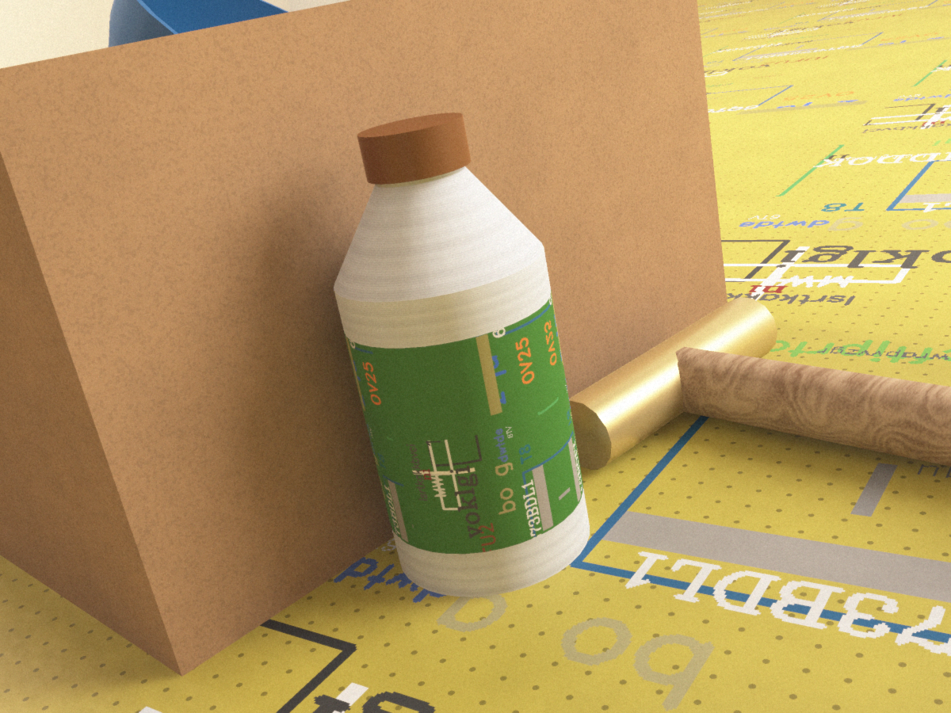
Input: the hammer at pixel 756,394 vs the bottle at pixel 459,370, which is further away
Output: The hammer.
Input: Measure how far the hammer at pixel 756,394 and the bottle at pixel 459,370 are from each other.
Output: 0.128 m.
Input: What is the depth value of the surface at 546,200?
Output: 0.377 m.
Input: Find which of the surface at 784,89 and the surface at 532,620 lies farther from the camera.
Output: The surface at 784,89.
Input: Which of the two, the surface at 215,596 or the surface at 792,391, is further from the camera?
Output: The surface at 792,391.
